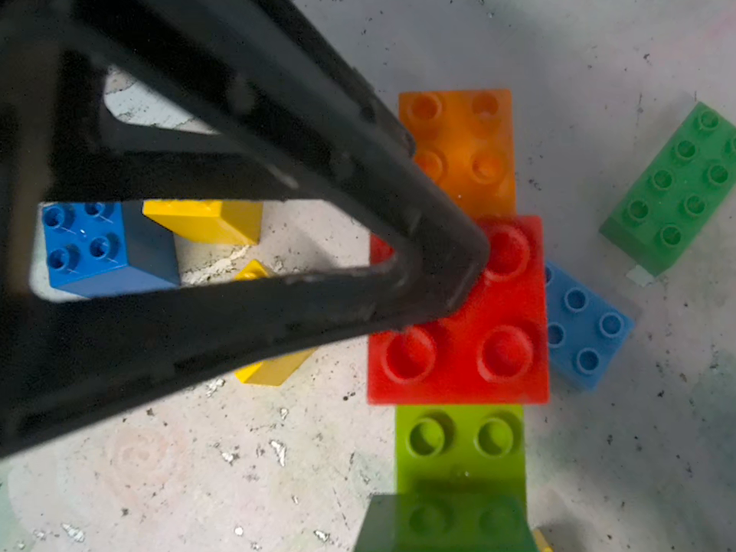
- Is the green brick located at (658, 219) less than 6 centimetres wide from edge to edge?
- yep
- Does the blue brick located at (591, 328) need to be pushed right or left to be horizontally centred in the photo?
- left
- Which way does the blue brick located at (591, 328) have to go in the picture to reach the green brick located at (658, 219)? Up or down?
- up
